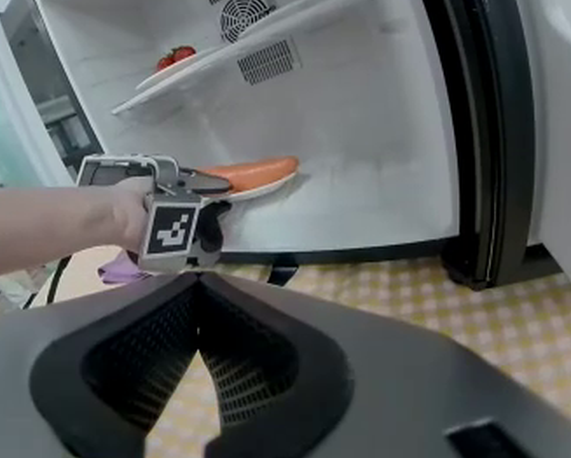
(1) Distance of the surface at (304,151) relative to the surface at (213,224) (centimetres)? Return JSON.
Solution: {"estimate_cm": 19.7}
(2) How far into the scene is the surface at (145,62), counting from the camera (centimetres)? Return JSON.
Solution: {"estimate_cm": 30.2}
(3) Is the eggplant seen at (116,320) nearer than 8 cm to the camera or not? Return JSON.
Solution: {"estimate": null}
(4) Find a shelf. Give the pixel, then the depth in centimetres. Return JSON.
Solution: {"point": [254, 41], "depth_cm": 19.3}
